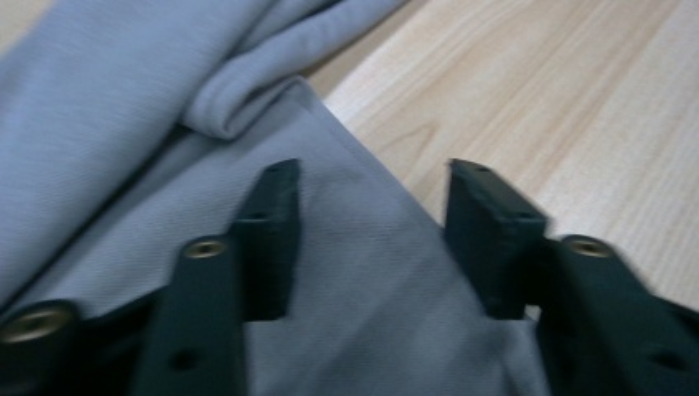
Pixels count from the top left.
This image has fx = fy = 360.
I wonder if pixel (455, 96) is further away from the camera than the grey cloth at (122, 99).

Yes.

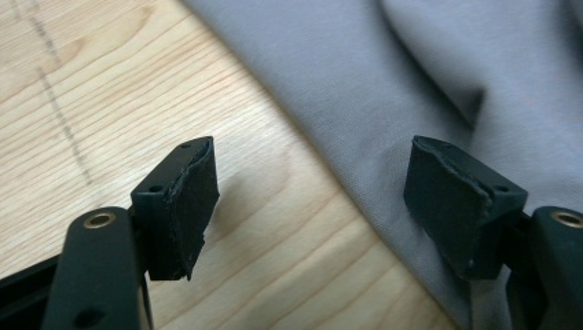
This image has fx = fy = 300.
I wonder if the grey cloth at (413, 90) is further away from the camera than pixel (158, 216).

Yes.

